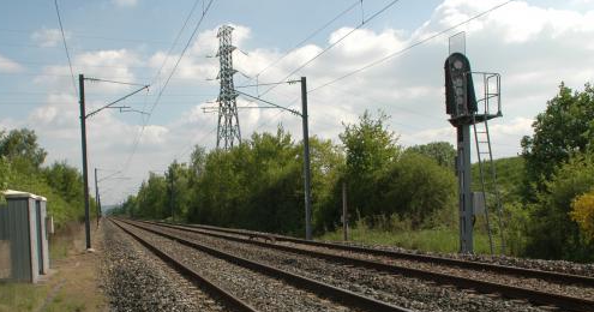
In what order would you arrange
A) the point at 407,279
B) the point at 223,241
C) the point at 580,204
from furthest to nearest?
the point at 223,241
the point at 580,204
the point at 407,279

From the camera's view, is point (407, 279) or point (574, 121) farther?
point (574, 121)

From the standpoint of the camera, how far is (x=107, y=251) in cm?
2923

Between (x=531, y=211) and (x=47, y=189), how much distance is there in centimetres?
3678

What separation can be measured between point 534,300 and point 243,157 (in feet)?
179

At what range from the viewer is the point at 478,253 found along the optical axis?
21194 millimetres

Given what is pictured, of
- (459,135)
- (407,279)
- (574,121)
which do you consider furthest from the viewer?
(574,121)

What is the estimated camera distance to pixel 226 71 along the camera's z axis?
6593cm

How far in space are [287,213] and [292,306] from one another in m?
37.4

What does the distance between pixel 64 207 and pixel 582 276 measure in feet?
178

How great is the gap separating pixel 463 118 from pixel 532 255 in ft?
17.0

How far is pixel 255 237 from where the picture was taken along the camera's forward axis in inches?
1410

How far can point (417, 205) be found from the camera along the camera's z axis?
34218mm

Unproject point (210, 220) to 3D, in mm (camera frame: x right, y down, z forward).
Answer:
(-10867, 8086, 75688)

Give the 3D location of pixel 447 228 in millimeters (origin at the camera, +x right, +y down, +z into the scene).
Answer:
(7167, 3473, 28794)

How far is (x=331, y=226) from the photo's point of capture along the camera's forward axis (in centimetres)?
4068

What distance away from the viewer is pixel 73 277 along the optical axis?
1823 cm

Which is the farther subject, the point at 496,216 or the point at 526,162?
the point at 526,162

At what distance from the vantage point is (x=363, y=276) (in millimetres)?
14837

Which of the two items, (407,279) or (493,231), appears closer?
(407,279)

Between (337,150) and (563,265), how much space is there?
32.5 metres

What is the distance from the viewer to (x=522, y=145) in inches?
1960

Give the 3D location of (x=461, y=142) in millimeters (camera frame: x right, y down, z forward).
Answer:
(5808, -483, 21379)
